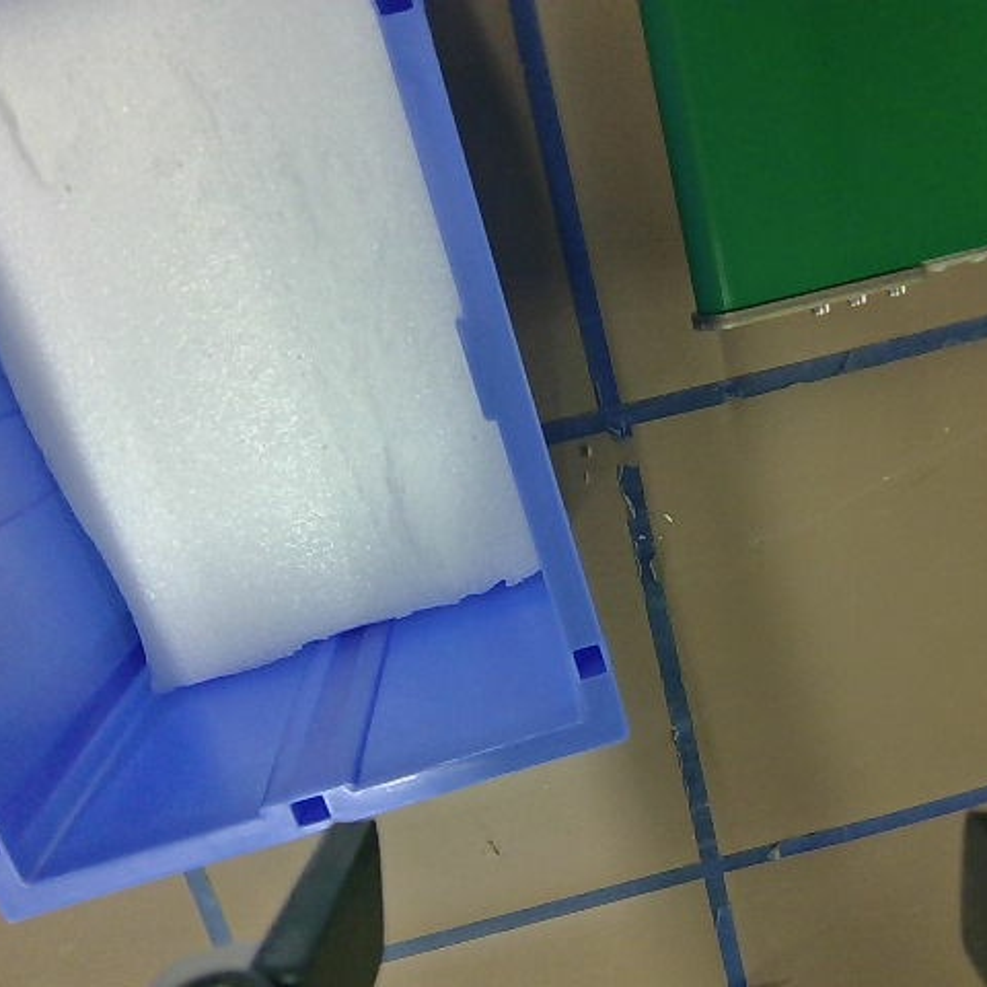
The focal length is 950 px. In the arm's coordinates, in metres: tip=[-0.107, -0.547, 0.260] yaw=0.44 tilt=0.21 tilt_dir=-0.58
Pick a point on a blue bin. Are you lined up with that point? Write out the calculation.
Blue bin: pixel (83, 786)
Going straight down, the gripper lands at: (584, 570)
Offset right in the picture ~ -0.169 m
Offset up in the picture ~ -0.085 m
Picture right, in the arm's axes = (cos(yaw), sin(yaw)) = (cos(0.44), sin(0.44)) = (0.905, 0.426)
Picture up, in the arm's axes = (-sin(yaw), cos(yaw)) = (-0.426, 0.905)
Move = offset right * picture right + offset up * picture up = -0.169 * (0.905, 0.426) + (-0.085) * (-0.426, 0.905) = (-0.117, -0.149) m
Target = tip + move = (-0.107, -0.547) + (-0.117, -0.149) = (-0.224, -0.696) m
Distance to move = sqrt((-0.117)**2 + (-0.149)**2) = 0.189 m
Lined up (within 0.02 m)? 0.189 >= 0.02, so no
